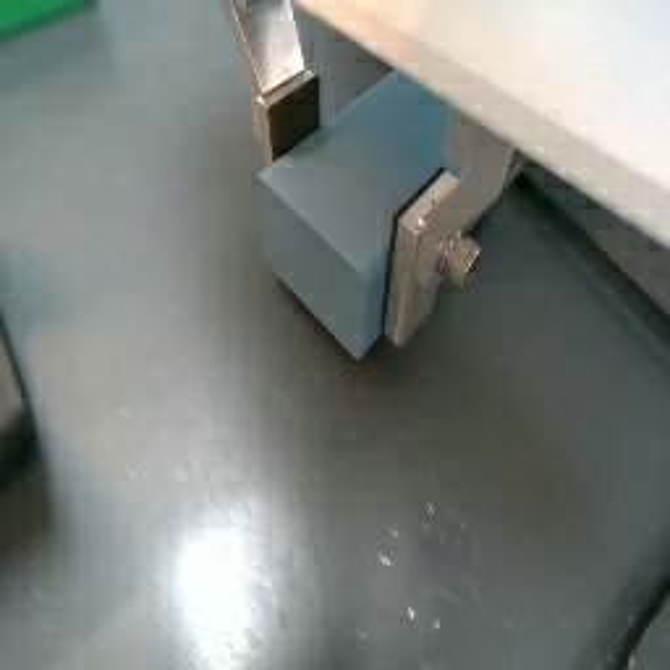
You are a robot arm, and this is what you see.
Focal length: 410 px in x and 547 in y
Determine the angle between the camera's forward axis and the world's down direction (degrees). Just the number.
32
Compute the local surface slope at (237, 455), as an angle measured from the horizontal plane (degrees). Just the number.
0
